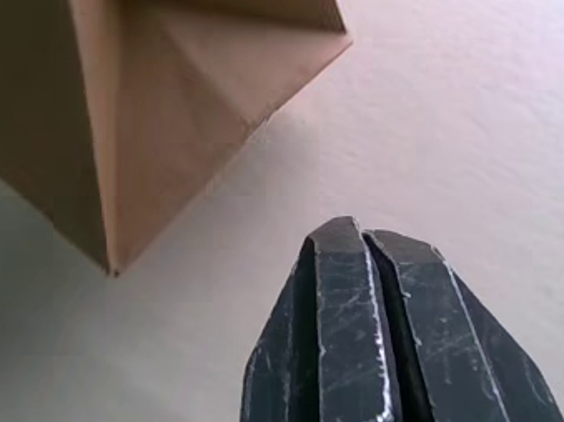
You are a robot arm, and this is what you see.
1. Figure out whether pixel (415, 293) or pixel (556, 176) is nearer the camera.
pixel (415, 293)
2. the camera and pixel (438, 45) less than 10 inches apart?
yes
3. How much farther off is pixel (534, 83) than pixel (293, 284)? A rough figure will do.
5 inches
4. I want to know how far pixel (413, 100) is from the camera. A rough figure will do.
8 inches
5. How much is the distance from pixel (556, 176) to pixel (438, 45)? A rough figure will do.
2 inches
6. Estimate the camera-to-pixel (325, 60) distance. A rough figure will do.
7 inches
